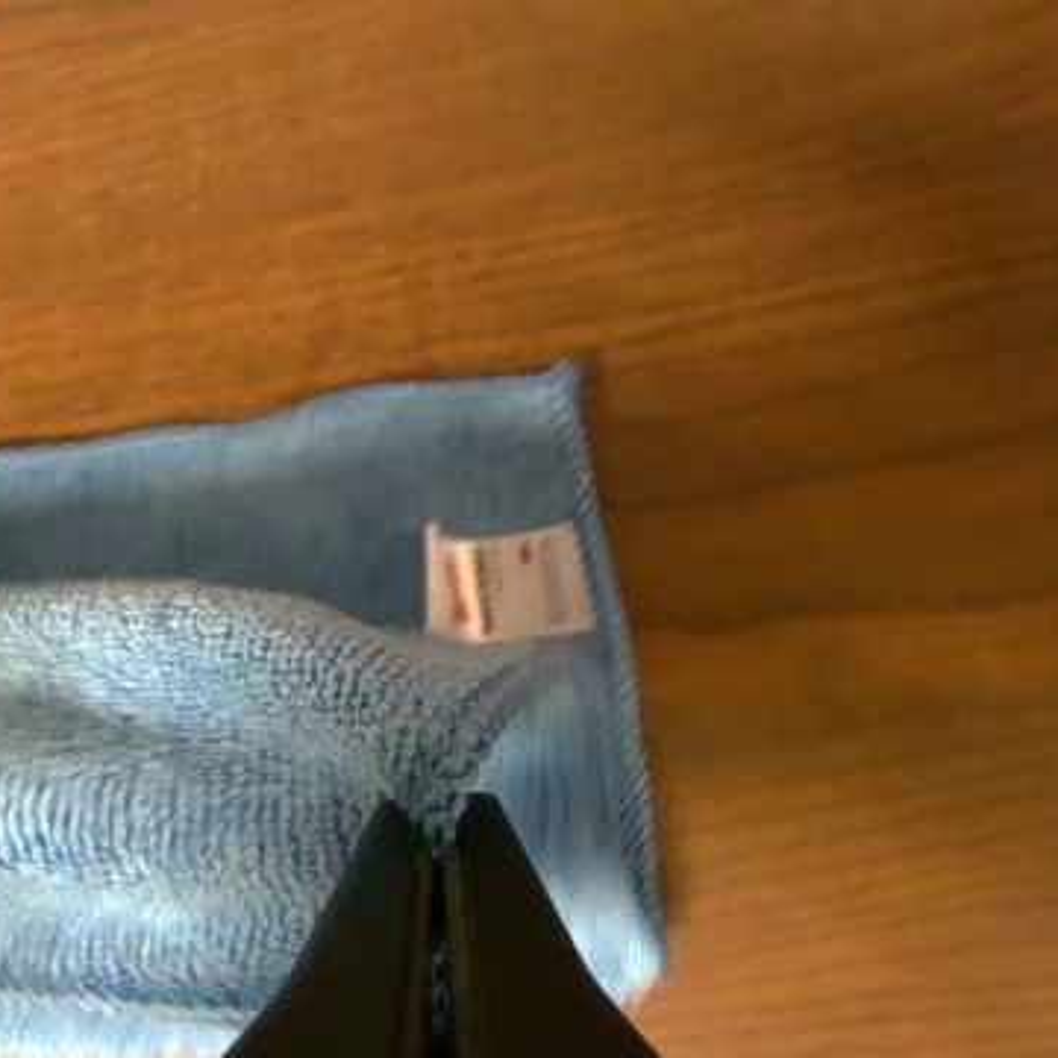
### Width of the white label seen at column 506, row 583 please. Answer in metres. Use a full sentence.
In reality, the white label seen at column 506, row 583 is 0.020 m wide.

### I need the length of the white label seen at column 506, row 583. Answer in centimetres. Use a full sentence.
Tip to tip, the white label seen at column 506, row 583 measures about 3.1 cm.

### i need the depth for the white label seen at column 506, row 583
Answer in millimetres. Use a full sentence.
From the viewpoint of this photo, the white label seen at column 506, row 583 is 188 mm away.

